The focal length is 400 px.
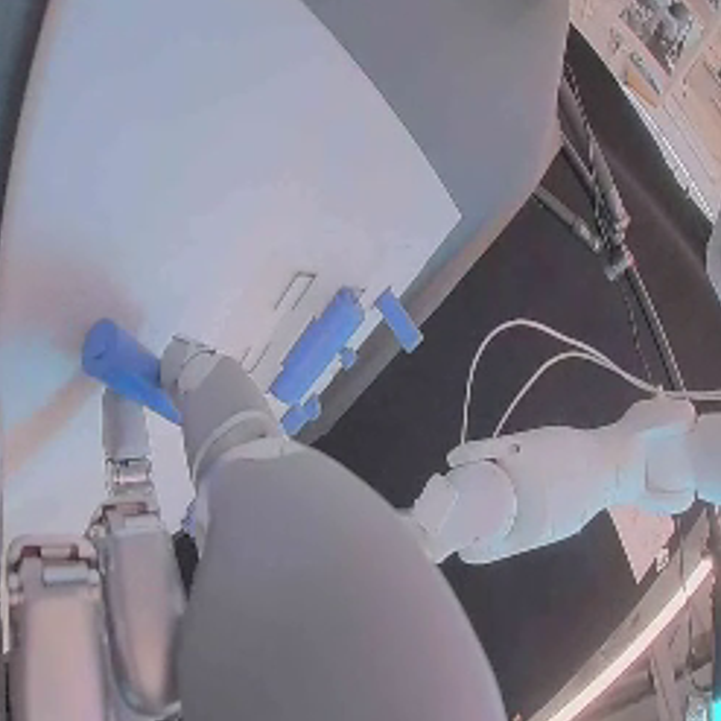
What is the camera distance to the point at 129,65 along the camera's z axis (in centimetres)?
6.4

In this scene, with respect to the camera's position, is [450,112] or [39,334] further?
[450,112]

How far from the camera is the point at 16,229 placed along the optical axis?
6.0 cm

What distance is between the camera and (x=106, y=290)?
95 millimetres

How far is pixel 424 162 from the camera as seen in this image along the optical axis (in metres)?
0.230

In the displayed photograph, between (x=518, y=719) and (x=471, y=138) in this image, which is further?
(x=518, y=719)

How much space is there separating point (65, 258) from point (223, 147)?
0.048 metres

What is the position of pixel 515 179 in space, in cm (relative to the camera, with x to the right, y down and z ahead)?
(20.8, -19.1, 51.3)

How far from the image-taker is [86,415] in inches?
4.76

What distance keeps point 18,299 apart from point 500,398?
0.857 meters

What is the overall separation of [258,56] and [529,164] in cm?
52.6

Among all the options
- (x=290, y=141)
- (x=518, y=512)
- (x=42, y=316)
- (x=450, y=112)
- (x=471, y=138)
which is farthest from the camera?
(x=518, y=512)

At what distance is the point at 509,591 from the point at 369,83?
45.57 inches

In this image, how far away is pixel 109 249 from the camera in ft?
0.287

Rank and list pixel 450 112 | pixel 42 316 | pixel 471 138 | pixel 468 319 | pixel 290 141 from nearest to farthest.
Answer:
1. pixel 42 316
2. pixel 290 141
3. pixel 450 112
4. pixel 471 138
5. pixel 468 319

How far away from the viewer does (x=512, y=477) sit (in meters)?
0.447

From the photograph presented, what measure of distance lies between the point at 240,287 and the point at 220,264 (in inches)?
0.86

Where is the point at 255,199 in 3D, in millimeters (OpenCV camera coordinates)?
(-32, -44, 129)

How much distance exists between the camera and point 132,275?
0.101 meters

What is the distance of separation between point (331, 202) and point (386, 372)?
0.729 m

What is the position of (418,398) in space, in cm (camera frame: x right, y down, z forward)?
(12.7, 6.2, 87.8)

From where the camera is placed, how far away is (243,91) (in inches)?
3.74

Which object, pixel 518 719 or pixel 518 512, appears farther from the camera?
pixel 518 719
